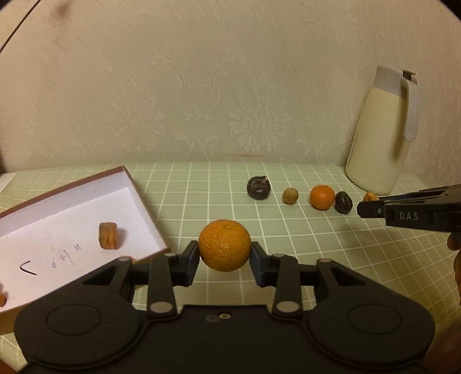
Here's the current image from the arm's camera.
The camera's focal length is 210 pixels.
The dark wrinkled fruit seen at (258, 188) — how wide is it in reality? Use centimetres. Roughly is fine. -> 4 centimetres.
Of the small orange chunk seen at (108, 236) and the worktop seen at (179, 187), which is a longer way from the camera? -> The worktop.
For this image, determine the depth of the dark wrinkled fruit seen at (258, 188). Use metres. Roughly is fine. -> 0.34 metres.
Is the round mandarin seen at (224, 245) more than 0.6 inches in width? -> Yes.
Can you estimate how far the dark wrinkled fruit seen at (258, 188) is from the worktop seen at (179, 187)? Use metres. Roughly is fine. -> 0.14 metres.
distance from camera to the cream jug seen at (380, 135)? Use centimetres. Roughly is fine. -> 32 centimetres.
